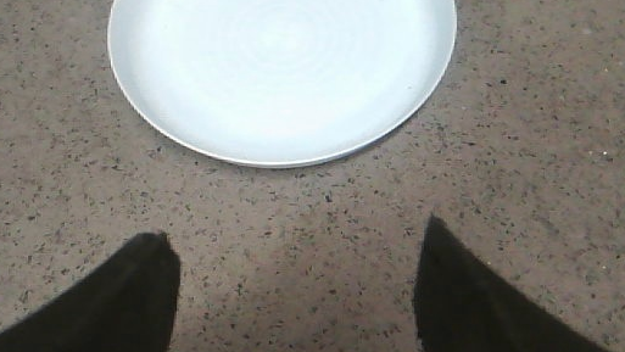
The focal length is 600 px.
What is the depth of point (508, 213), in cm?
27.6
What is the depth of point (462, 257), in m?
0.105
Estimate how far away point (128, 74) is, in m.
0.307
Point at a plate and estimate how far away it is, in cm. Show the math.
Position in the image: (282, 27)
Edges: (107, 31), (456, 31)
Apparent size = 456 - 107 = 349 px
Physical size ≈ 18.3 cm
Depth = focal length * physical size / apparent size = 600 * 18.3 / 349 = 31.5 cm
